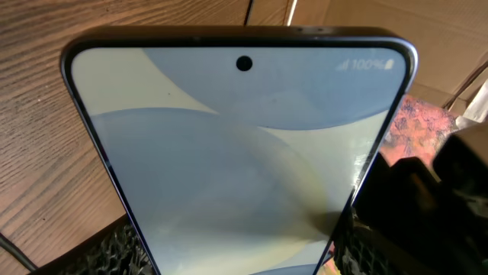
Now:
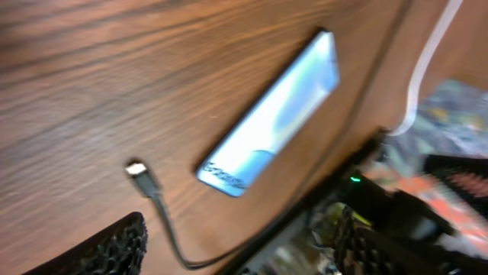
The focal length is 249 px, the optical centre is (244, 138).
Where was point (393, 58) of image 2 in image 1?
hidden
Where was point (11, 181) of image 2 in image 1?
out of view
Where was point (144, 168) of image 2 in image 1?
out of view
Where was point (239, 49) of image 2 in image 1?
[54, 15]
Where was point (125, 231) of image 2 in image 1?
on the gripper
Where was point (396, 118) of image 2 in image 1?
hidden
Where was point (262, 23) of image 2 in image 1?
out of view
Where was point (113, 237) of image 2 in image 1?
on the gripper
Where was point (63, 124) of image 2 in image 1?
out of view
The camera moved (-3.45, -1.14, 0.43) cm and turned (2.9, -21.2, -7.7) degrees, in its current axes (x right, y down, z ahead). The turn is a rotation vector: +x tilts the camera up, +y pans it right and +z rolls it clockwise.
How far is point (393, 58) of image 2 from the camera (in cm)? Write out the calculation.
Same point in image 1: hidden, so can't triangulate
Depth by eye: about 34.4 cm
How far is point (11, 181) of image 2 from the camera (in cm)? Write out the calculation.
Same point in image 1: out of view, so can't triangulate
Depth by eye: about 11.2 cm
